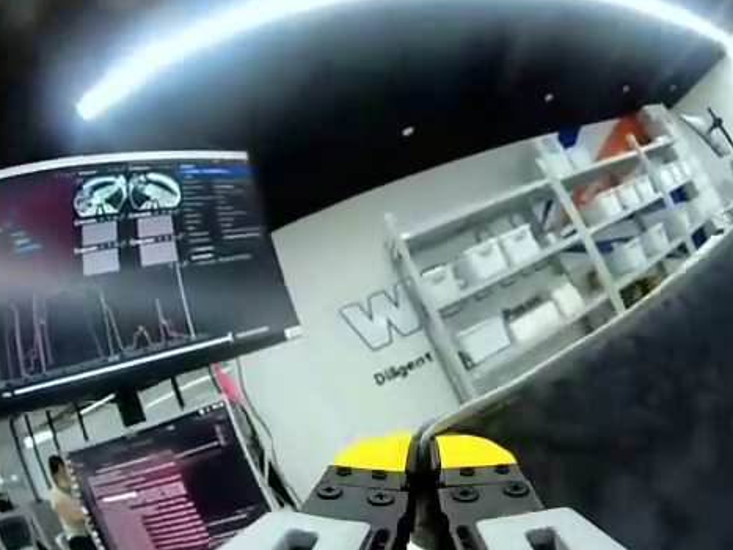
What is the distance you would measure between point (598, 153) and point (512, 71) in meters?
1.999

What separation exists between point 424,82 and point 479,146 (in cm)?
128.3

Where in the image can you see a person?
[65, 514]

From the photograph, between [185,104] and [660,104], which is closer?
[185,104]

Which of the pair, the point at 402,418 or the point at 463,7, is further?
the point at 402,418

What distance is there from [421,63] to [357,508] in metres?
2.571

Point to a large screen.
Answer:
(96,278)

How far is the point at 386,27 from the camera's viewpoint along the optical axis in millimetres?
1697

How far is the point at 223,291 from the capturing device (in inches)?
17.42

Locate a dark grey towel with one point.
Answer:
(692, 412)

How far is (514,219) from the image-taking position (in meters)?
3.052

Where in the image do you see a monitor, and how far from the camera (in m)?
(167, 491), 0.303 m

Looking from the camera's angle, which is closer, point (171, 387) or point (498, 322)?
point (498, 322)

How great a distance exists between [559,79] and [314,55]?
7.979 feet

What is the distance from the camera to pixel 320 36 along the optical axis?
1.635 metres

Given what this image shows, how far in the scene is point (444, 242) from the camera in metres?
3.001

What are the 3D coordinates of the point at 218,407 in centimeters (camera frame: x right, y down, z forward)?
(-18.9, 16.1, 36.3)

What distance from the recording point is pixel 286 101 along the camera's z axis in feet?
6.587

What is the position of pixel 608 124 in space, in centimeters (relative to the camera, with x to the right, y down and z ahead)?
(332.6, -220.3, 344.0)

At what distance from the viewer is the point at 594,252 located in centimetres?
227.5

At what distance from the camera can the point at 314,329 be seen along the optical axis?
9.333 feet
